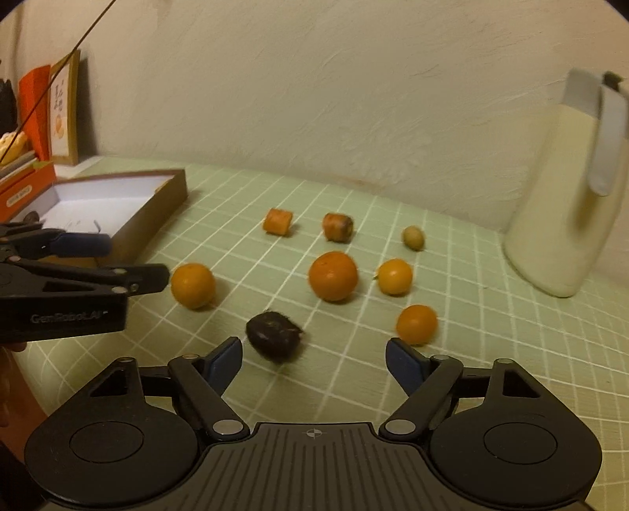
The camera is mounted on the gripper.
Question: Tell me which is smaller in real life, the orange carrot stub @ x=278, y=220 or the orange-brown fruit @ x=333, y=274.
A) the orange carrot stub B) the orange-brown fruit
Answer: A)

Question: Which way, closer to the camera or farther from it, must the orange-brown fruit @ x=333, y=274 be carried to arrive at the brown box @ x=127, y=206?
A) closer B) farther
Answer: B)

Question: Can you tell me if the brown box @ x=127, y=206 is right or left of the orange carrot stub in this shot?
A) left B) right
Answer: A)

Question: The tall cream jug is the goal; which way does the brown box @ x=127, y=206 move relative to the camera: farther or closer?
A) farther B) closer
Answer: B)

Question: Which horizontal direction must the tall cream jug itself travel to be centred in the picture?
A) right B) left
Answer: B)

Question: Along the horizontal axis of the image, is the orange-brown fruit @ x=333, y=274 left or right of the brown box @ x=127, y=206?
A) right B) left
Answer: A)

